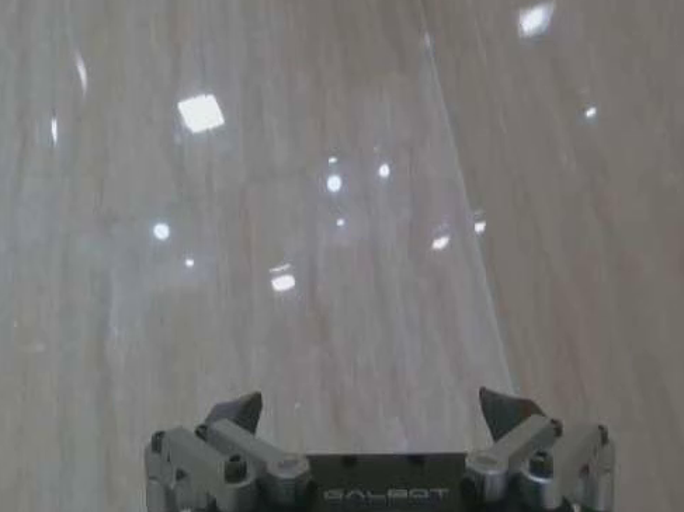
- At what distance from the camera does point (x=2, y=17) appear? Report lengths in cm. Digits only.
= 109.3
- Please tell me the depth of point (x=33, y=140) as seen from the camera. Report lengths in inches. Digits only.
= 38.8
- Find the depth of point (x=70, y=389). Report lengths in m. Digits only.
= 0.828
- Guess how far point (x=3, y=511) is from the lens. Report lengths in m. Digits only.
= 0.783
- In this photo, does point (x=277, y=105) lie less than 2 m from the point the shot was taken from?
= yes
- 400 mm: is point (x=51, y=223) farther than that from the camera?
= yes
